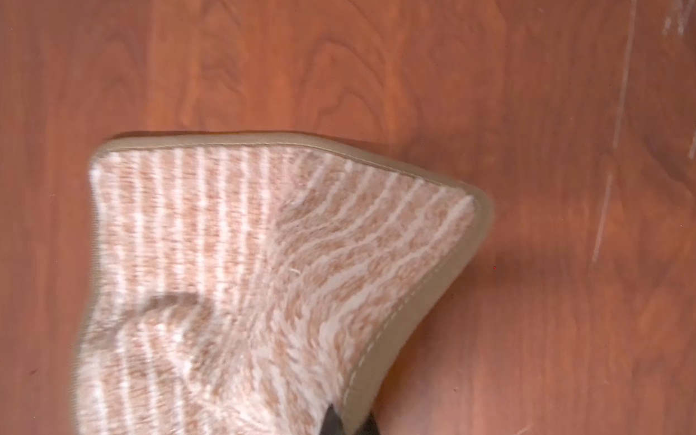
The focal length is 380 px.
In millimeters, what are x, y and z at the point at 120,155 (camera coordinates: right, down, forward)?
(-142, -36, 238)

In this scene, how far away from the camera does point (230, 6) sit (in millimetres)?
230

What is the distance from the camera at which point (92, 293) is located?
0.242 metres

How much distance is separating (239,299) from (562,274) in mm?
183

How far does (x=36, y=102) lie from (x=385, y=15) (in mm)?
229

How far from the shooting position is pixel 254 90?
0.749 ft

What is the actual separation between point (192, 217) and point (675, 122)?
277mm

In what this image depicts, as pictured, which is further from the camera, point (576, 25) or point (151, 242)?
point (151, 242)

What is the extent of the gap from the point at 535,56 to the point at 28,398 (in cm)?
36.8

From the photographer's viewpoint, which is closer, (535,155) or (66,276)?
(535,155)

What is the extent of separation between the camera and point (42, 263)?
0.809ft

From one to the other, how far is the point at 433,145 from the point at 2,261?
0.284 m

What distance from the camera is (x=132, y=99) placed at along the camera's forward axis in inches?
9.39

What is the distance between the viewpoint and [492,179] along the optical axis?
210mm

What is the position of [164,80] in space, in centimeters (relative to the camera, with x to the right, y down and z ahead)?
(-11.3, -7.9, 23.6)

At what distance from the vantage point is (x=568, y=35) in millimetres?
205

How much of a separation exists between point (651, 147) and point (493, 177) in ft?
0.276

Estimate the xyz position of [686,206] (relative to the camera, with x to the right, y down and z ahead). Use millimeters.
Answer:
(182, -5, 198)

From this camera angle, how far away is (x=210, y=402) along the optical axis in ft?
0.699

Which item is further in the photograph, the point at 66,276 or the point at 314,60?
the point at 66,276

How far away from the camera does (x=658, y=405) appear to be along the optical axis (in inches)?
7.88
